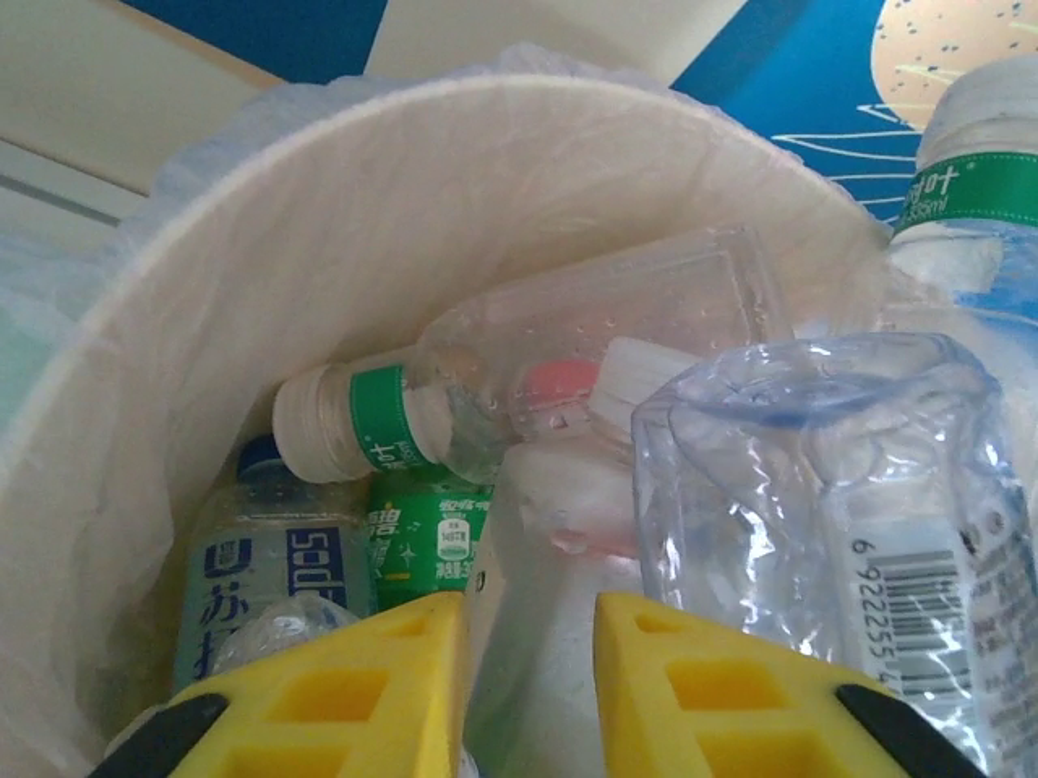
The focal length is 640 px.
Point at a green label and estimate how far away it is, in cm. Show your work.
Location: (993, 185)
Edge pixels: (964, 155), (967, 217)
Size in the image = sqrt((967 - 964)^2 + (217 - 155)^2) = 62 px
Real size ≈ 1.6 cm
Distance = focal length * real size / size in the image = 640 * 1.6 / 62 = 16.5 cm
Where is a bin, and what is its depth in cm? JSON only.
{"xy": [239, 222], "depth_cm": 10.5}
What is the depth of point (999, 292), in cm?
15.9
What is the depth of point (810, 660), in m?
0.069
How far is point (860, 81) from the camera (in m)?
0.265
